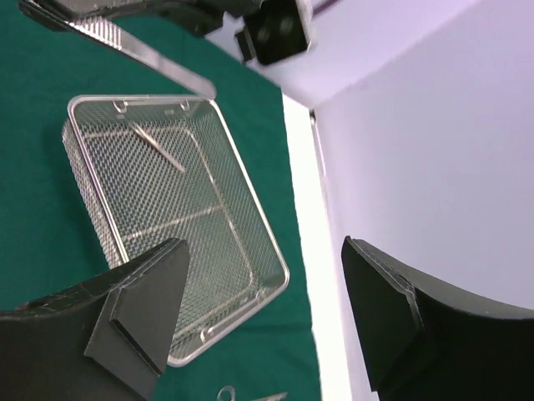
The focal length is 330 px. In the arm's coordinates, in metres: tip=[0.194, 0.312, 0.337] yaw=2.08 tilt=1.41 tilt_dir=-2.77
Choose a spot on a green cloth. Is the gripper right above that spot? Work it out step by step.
Green cloth: pixel (51, 251)
Going straight down, the gripper lands at: (61, 318)
Gap right in the picture ≈ -0.030 m
Gap up in the picture ≈ 0.073 m
Picture right, in the arm's axes = (cos(yaw), sin(yaw)) = (cos(2.08), sin(2.08)) = (-0.487, 0.873)
Picture up, in the arm's axes = (-sin(yaw), cos(yaw)) = (-0.873, -0.487)
Move = gap right · picture right + gap up · picture up = -0.030 · (-0.487, 0.873) + 0.073 · (-0.873, -0.487) = (-0.049, -0.062) m
Goal = tip + move = (0.194, 0.312) + (-0.049, -0.062) = (0.145, 0.250) m
Distance to move = √((-0.049)² + (-0.062)²) = 0.079 m
Lined up (within 0.02 m)? 0.079 ≥ 0.02, so no
